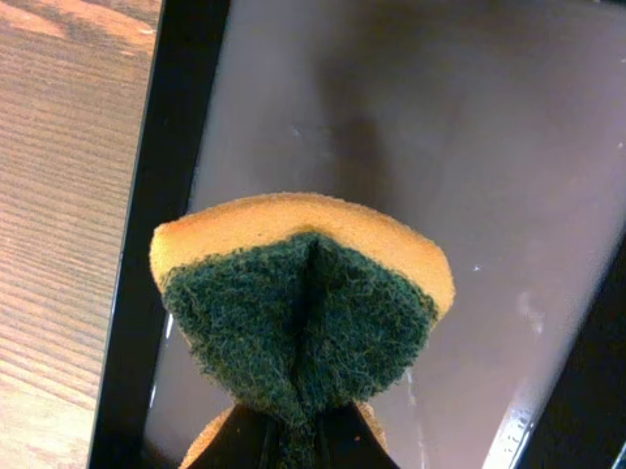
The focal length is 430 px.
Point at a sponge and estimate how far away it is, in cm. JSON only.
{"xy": [307, 285], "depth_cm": 7.8}
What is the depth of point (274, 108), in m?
0.172
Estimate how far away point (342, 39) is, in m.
0.163
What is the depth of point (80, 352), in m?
0.213
